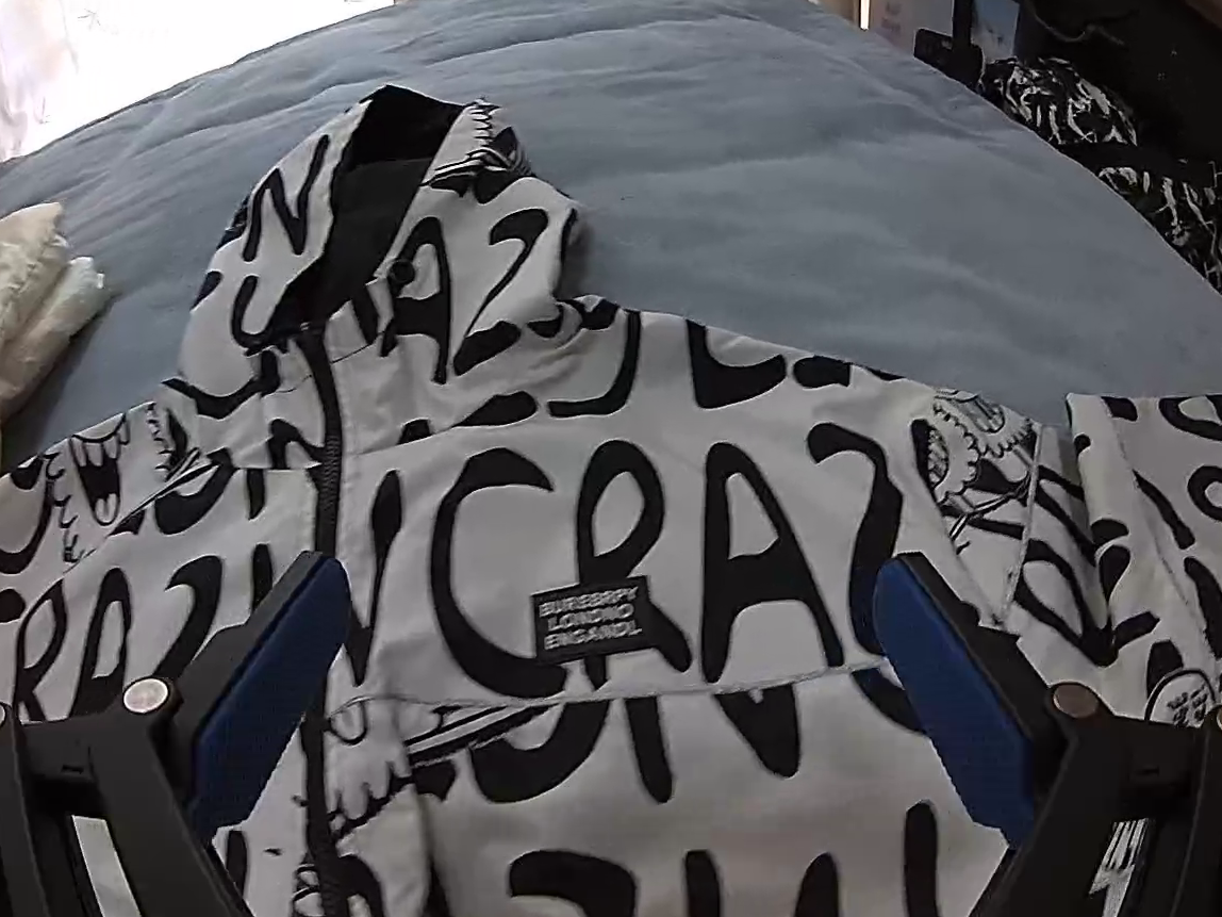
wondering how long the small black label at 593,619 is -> about 0.04 metres
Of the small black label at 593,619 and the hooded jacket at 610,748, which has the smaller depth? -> the hooded jacket
